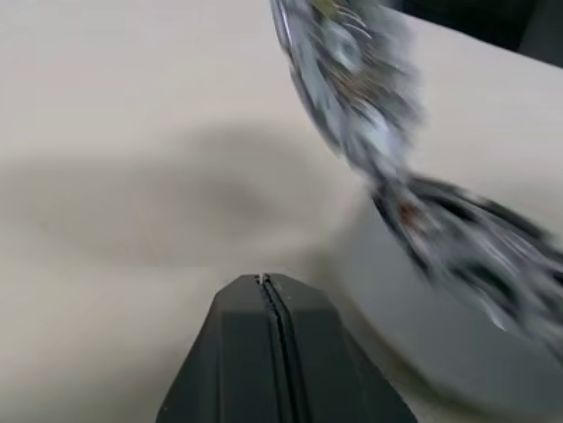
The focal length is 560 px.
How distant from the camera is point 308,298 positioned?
8.1 cm

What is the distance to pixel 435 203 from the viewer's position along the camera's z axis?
0.561 feet

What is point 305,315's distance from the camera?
0.246 feet

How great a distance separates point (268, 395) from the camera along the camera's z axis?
62 millimetres

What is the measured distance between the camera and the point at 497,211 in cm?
18.1

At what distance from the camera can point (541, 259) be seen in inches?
6.48

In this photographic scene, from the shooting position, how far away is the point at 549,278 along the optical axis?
15.7 centimetres

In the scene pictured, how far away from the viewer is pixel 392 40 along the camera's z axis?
6.38 inches

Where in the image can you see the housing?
(489, 266)
